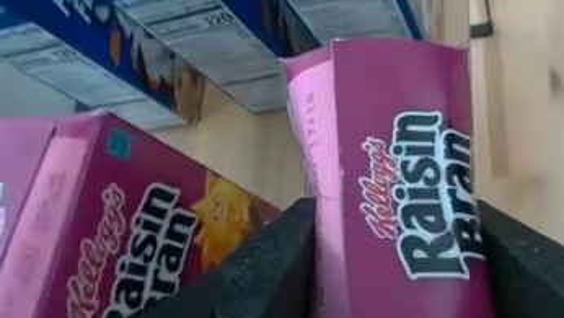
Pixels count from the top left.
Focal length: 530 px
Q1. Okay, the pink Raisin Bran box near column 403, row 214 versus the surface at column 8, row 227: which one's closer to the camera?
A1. pink Raisin Bran box near column 403, row 214

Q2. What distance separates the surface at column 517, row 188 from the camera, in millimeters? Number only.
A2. 342

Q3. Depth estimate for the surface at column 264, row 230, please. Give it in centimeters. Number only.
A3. 9.0

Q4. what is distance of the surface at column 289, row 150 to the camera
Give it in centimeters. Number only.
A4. 25.6

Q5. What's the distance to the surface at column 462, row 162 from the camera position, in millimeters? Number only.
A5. 89

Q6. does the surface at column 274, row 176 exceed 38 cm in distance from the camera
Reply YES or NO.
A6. NO

